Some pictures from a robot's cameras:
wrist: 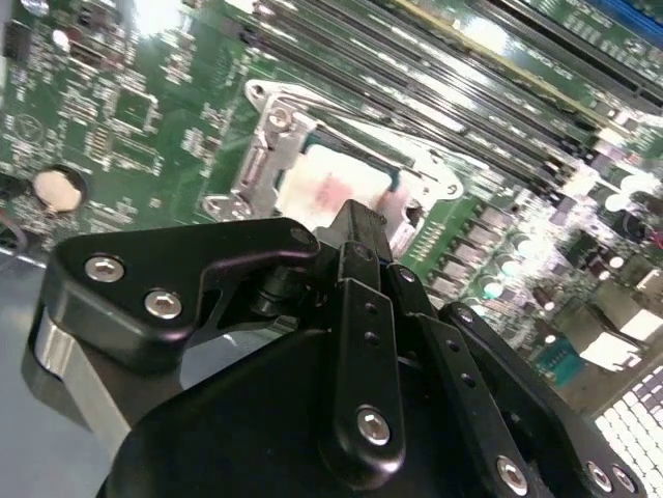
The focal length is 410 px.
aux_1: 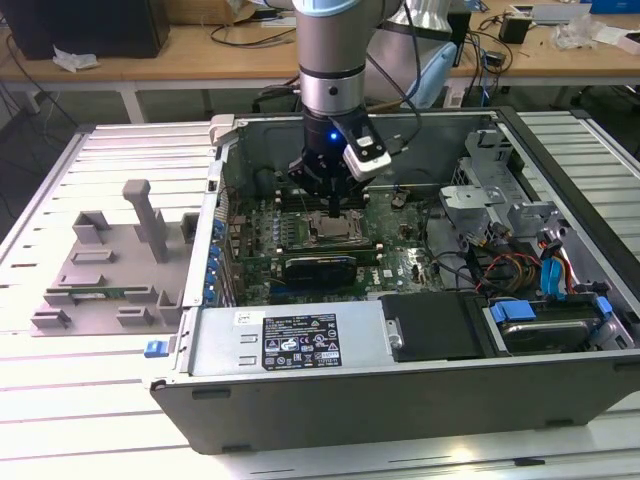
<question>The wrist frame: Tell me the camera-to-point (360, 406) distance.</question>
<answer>2.6 in</answer>
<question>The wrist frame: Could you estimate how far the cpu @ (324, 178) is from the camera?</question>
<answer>7.0 in</answer>
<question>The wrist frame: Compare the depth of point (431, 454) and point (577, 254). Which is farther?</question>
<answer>point (577, 254)</answer>
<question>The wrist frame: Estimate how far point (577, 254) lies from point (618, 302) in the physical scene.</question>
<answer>1.2 in</answer>
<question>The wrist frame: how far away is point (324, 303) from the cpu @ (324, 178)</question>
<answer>3.2 in</answer>
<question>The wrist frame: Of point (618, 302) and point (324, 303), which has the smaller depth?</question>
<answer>point (324, 303)</answer>
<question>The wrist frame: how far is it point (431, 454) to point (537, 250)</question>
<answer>6.2 in</answer>
